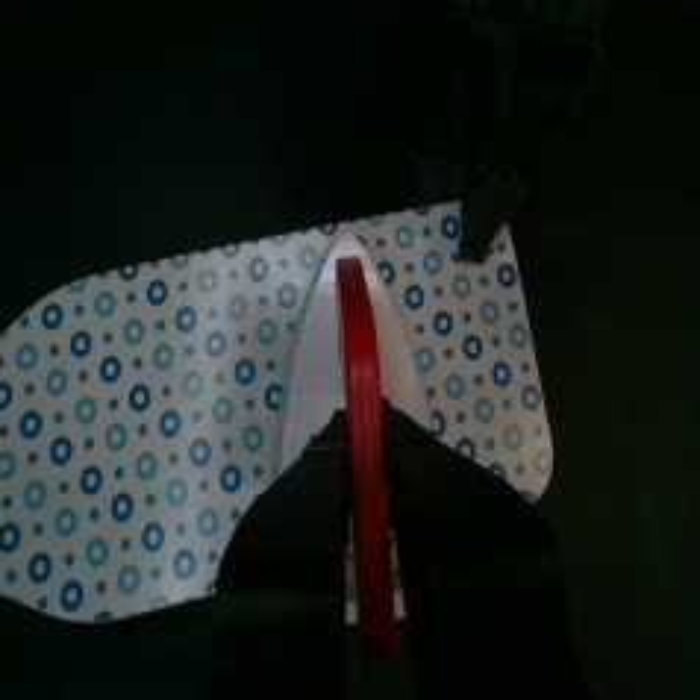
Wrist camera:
[INFO] range to the board at pixel (125, 389): 20.3 cm.
[INFO] range to the spot at pixel (686, 295): 24.2 cm.
[INFO] range to the spot at pixel (27, 319): 20.5 cm.
[INFO] range to the spot at pixel (369, 189): 23.6 cm.
[INFO] range to the spot at pixel (104, 180): 22.3 cm.
[INFO] range to the spot at pixel (154, 560): 19.4 cm.
[INFO] the spot at pixel (292, 180) distance to camera: 23.2 cm.
